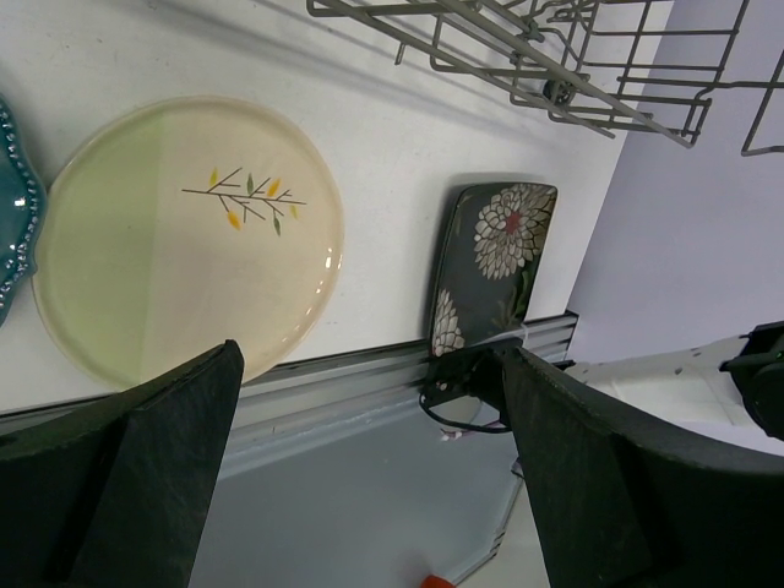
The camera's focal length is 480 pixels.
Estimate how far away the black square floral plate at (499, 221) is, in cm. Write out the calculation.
True size: about 19.5 cm
Edge pixels: (466, 345), (509, 183)
Size in the image = sqrt((509 - 466)^2 + (345 - 183)^2) = 168 px
Distance = focal length * true size / size in the image = 480 * 19.5 / 168 = 55.7 cm
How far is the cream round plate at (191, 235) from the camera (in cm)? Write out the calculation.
True size: about 20.5 cm
Edge pixels: (37, 250), (342, 232)
Size in the image = sqrt((342 - 37)^2 + (250 - 232)^2) = 306 px
Distance = focal length * true size / size in the image = 480 * 20.5 / 306 = 32.2 cm
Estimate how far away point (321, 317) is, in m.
0.427
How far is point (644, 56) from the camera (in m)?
0.662
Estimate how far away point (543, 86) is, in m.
0.516
